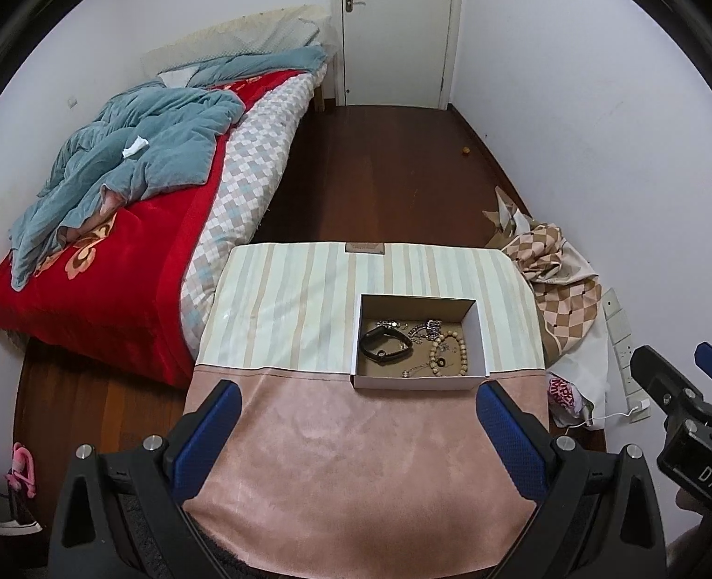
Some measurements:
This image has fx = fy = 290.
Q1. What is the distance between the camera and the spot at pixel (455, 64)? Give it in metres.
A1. 1.65 metres

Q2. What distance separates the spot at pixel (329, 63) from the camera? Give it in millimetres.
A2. 1646 millimetres

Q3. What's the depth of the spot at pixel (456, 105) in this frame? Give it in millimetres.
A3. 1864 millimetres

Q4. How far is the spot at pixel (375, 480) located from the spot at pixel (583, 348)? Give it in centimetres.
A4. 79 centimetres

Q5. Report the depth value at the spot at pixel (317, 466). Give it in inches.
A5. 13 inches

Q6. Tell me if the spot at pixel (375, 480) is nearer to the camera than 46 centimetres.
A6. Yes

